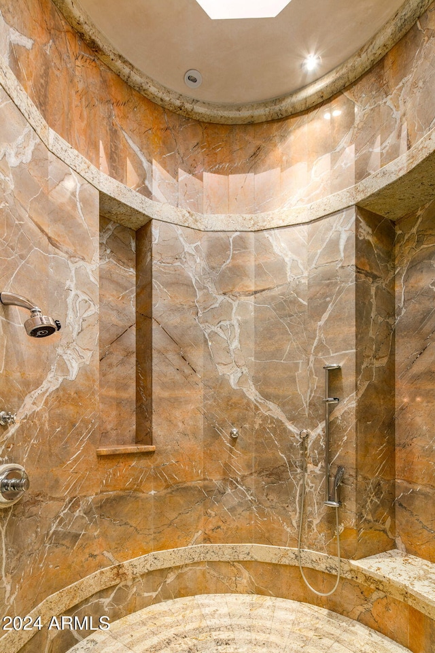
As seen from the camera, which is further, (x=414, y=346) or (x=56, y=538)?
(x=414, y=346)

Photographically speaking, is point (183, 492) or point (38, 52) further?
point (183, 492)

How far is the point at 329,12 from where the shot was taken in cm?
196

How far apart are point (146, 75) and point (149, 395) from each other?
1.92m

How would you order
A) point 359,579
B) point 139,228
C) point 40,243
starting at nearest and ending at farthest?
point 40,243, point 359,579, point 139,228

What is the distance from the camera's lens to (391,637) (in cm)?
191

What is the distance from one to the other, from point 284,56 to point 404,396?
207 cm

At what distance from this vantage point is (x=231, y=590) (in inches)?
92.3

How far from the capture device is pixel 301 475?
2301 millimetres

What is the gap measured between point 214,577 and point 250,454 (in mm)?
753

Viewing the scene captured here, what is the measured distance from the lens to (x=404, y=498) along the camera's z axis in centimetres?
222

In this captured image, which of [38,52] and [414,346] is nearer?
[38,52]

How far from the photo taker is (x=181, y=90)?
8.09ft

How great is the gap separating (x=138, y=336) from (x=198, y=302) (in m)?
0.43

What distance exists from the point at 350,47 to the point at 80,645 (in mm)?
3336

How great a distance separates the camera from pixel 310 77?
7.70 feet

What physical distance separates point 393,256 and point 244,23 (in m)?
1.53

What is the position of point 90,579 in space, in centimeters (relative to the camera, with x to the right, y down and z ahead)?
(-62, 123, 190)

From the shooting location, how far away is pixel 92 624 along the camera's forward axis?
191cm

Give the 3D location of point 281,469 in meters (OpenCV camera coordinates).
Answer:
(0.38, 0.86, 2.35)

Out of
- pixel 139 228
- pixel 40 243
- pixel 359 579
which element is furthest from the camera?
pixel 139 228

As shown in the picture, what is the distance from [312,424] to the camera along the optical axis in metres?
2.29

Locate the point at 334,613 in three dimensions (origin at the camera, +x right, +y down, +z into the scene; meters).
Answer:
(0.63, 1.55, 2.11)
